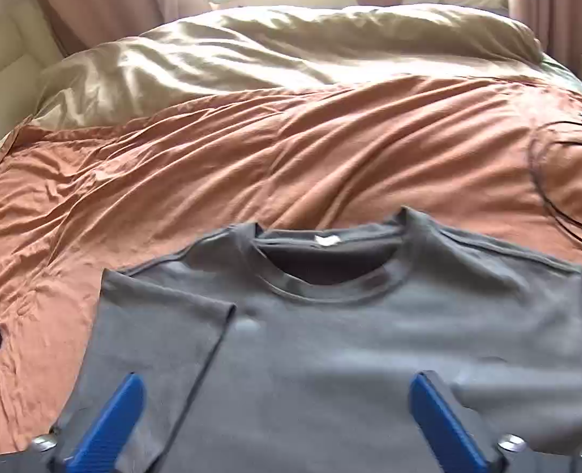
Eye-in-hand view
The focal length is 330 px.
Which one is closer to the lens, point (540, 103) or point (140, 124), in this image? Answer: point (540, 103)
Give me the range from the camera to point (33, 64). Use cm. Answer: 100.4
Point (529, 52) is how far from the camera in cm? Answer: 61.1
